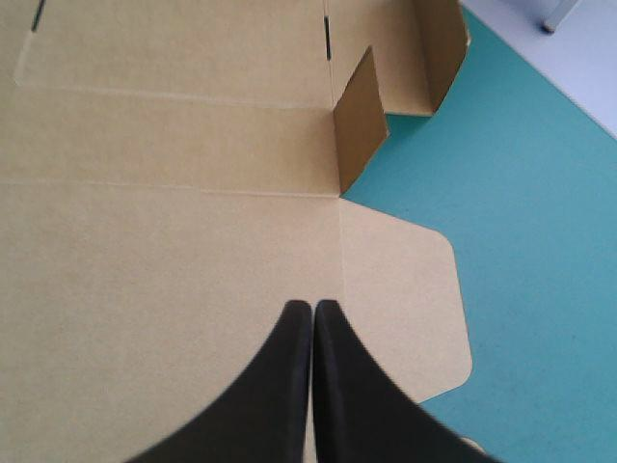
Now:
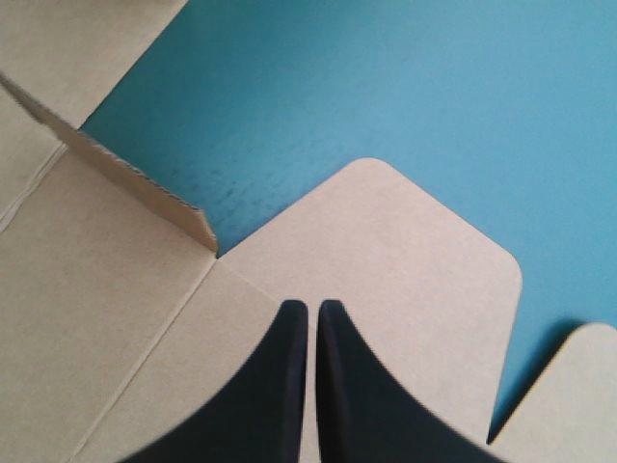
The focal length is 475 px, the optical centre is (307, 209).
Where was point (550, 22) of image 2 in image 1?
[519, 124]
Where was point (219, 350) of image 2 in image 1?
[296, 256]
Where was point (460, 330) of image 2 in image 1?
[452, 284]
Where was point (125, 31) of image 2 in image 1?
[275, 78]
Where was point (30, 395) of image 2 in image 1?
[176, 254]
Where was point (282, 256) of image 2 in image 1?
[344, 211]
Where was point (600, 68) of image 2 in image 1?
[549, 154]
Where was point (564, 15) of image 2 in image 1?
[527, 123]
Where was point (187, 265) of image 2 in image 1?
[286, 203]
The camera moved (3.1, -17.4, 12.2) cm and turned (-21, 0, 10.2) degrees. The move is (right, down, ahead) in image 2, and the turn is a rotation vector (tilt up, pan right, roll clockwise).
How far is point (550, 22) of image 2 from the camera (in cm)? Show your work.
Match in image 1: (519, 124)
Lens distortion: small
Without the rotation = (519, 124) rotated by (21, 0, -10.2) degrees = (516, -123)
Disparity in y = -123 - 22 = -145 px
Pixels from centre = -123 - 209 = -332 px
Depth = (focal length · move down - pixels from centre · move ahead) / disparity = (475 · (-17.4) - (-332) · 12.2) / (-145) = (-8265 - (-4050.4)) / (-145) = -4214.6 / (-145) = 29.1 cm
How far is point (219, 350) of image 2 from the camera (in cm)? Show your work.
Match in image 1: (296, 256)
Lens distortion: small
Without the rotation = (296, 256) rotated by (21, 0, -10.2) degrees = (288, 81)
Disparity in y = 81 - 350 = -269 px
Pixels from centre = 81 - 209 = -128 px
Depth = (focal length · move down - pixels from centre · move ahead) / disparity = (475 · (-17.4) - (-128) · 12.2) / (-269) = (-8265 - (-1561.6)) / (-269) = -6703.4 / (-269) = 24.9 cm
